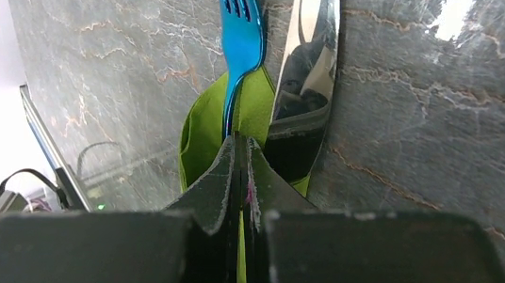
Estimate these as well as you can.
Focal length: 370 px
how far forward along the gripper's pointing direction is the blue fork located at <235, 27> relative to the finger tips
Report lengths in centimeters. Digits only.
2.3
